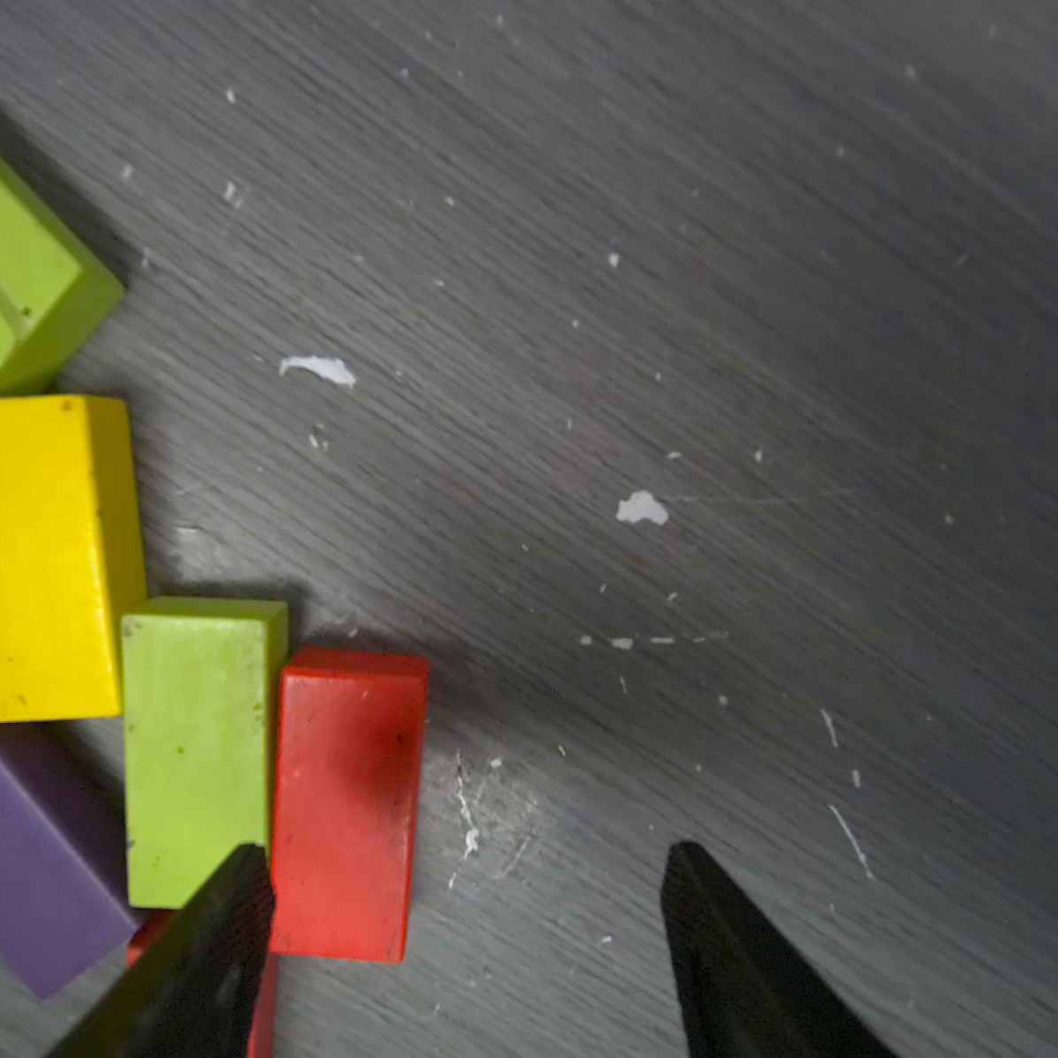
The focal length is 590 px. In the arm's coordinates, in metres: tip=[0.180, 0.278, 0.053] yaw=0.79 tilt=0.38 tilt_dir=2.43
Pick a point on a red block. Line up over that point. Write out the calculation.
Red block: pixel (346, 807)
Going straight down, the gripper lands at: (489, 760)
Gap right in the picture ≈ -0.029 m
Gap up in the picture ≈ -0.003 m
Picture right, in the arm's axes = (cos(yaw), sin(yaw)) = (cos(0.79), sin(0.79)) = (0.704, 0.710)
Picture up, in the arm's axes = (-sin(yaw), cos(yaw)) = (-0.710, 0.704)
Move = gap right × picture right + gap up × picture up = -0.029 × (0.704, 0.710) + (-0.003) × (-0.710, 0.704) = (-0.018, -0.023) m
Target = tip + move = (0.180, 0.278) + (-0.018, -0.023) = (0.162, 0.255) m
Distance to move = √((-0.018)² + (-0.023)²) = 0.029 m
Lined up already (within 0.02 m)? 0.029 ≥ 0.02, so no
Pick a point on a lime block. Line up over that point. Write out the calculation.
Lime block: pixel (192, 741)
Going straight down, the gripper lands at: (489, 760)
Gap right in the picture ≈ -0.060 m
Gap up in the picture ≈ 0.009 m
Picture right, in the arm's axes = (cos(yaw), sin(yaw)) = (cos(0.79), sin(0.79)) = (0.704, 0.710)
Picture up, in the arm's axes = (-sin(yaw), cos(yaw)) = (-0.710, 0.704)
Move = gap right × picture right + gap up × picture up = -0.060 × (0.704, 0.710) + 0.009 × (-0.710, 0.704) = (-0.049, -0.036) m
Target = tip + move = (0.180, 0.278) + (-0.049, -0.036) = (0.131, 0.242) m
Distance to move = √((-0.049)² + (-0.036)²) = 0.061 m
Lined up already (within 0.02 m)? 0.061 ≥ 0.02, so no
